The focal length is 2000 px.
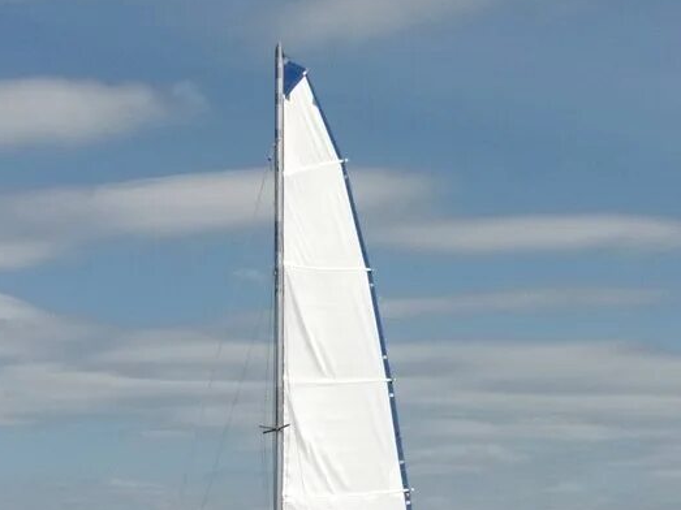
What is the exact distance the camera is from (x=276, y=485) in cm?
2936

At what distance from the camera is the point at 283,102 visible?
29.8 metres

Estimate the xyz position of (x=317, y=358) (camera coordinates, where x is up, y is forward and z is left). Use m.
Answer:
(-1.54, 29.77, 0.35)

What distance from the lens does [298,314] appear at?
29632mm

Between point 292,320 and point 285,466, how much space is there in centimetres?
216

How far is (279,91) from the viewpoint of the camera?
29848 millimetres

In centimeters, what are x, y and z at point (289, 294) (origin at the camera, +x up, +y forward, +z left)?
(-59, 2956, 75)

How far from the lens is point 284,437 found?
96.7ft

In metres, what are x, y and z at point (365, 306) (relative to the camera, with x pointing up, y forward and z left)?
(-0.78, 30.20, -0.37)

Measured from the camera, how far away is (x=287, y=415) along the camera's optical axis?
29.5m

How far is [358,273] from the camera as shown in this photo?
1191 inches

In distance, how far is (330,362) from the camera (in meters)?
29.9

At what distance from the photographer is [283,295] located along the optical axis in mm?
29501
